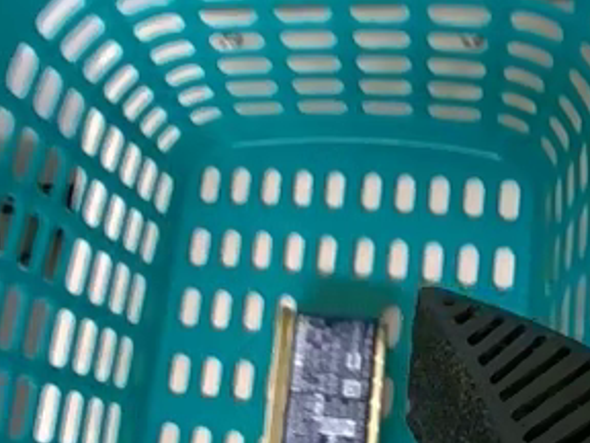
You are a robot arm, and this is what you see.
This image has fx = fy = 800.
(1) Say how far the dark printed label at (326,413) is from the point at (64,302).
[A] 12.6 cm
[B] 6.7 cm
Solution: A
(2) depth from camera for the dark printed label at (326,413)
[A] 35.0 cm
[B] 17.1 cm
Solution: A
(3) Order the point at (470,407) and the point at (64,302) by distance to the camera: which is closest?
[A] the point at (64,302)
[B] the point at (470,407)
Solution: B
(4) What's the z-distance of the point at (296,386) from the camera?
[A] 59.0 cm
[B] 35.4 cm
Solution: B
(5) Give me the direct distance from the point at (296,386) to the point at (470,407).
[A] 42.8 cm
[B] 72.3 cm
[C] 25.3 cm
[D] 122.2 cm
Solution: C
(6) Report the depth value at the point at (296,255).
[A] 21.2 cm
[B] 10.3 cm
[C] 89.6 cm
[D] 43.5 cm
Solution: D
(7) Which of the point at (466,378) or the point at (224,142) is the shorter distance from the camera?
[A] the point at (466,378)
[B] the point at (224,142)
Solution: A
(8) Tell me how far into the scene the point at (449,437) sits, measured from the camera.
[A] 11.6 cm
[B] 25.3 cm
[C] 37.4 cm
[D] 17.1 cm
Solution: A
